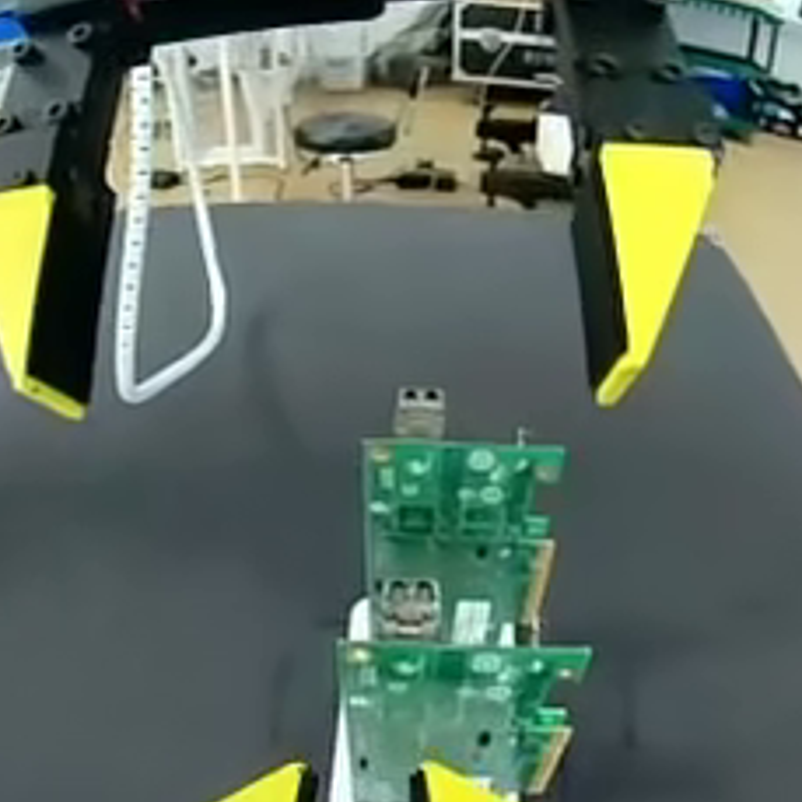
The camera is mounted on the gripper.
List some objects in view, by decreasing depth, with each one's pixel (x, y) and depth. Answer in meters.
- black stool: [337, 138]; 1.916 m
- green circuit board: [457, 544]; 0.269 m

